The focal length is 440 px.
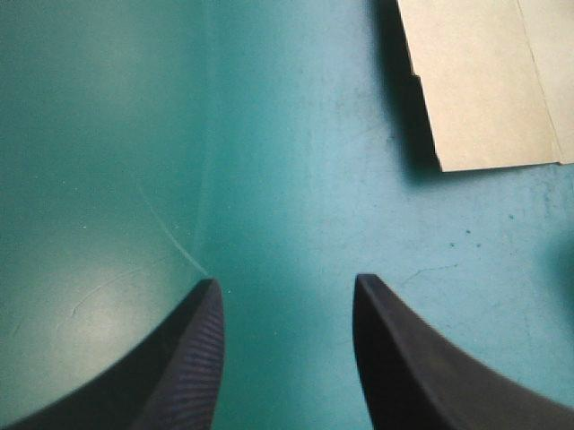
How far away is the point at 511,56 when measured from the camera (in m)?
0.311

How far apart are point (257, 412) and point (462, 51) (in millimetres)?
276

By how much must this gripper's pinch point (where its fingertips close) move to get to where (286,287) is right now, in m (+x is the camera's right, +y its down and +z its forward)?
(0.000, 0.029, 0.166)

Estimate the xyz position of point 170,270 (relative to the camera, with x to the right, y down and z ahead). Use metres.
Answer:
(-0.073, 0.051, 0.289)

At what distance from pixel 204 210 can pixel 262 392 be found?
0.120m

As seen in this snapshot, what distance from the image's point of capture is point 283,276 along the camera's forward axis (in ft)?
0.941

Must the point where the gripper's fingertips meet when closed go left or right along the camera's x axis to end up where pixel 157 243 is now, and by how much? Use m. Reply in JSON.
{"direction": "left", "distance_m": 0.085}

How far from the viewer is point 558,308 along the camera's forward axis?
0.279m

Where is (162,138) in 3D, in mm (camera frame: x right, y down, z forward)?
(-83, -38, 307)

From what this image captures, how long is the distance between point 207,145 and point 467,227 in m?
0.181

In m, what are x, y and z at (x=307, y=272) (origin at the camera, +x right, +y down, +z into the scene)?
(0.015, 0.052, 0.287)

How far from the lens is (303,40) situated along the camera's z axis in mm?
319

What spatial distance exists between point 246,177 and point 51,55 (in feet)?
0.548

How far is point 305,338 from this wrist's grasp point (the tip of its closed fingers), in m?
0.171

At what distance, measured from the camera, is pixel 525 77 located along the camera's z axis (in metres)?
0.308

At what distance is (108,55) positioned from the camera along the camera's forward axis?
320mm

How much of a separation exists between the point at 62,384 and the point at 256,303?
129 millimetres

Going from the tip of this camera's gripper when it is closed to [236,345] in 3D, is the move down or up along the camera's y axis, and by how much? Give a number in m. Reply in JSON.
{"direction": "down", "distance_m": 0.064}

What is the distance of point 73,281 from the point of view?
0.289 metres

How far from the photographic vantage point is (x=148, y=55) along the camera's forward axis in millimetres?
319

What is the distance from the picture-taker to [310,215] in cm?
29.4

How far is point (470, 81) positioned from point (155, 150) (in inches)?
8.74
